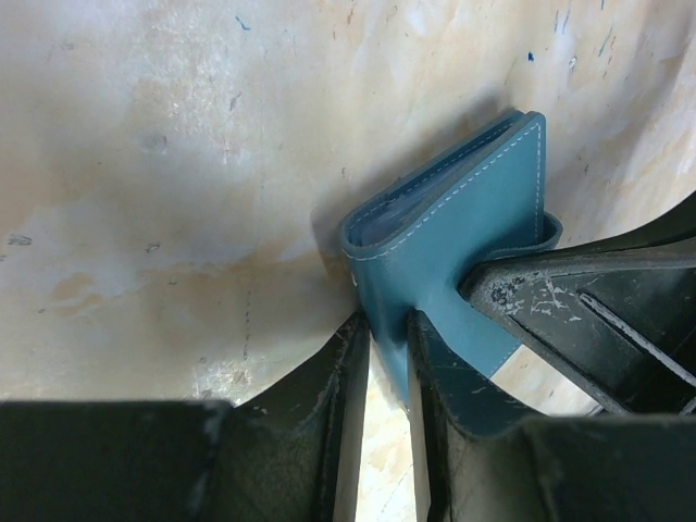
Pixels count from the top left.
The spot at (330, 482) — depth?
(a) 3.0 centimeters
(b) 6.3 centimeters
(b) 6.3 centimeters
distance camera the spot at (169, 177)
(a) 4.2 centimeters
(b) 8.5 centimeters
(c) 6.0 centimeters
(b) 8.5 centimeters
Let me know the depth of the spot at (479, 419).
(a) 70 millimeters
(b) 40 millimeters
(a) 70 millimeters
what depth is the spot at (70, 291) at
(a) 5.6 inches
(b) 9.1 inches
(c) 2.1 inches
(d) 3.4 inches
(d) 3.4 inches
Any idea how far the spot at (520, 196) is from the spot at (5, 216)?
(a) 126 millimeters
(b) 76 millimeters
(a) 126 millimeters
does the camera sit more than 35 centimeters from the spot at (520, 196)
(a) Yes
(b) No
(b) No
